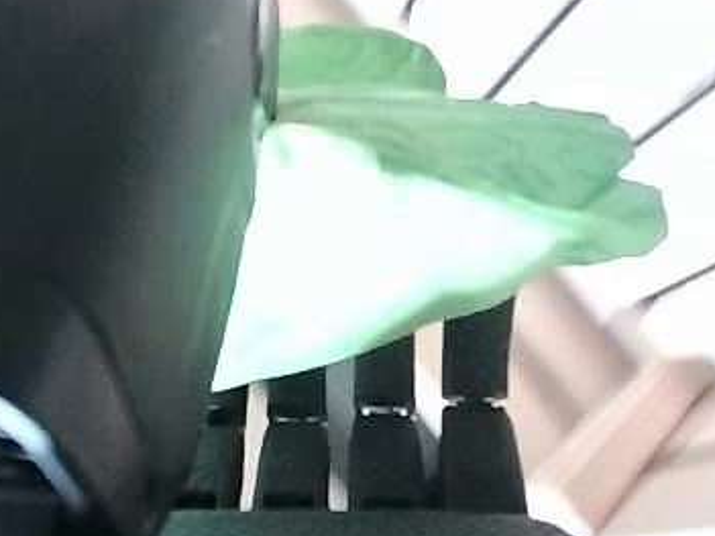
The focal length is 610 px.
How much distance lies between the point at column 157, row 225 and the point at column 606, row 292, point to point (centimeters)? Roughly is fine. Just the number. 36
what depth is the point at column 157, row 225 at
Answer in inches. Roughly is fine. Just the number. 2
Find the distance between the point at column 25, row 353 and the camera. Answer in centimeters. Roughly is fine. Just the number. 5
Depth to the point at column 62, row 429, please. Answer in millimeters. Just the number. 48
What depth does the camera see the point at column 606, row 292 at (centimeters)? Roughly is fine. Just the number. 38
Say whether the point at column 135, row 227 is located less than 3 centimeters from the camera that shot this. no
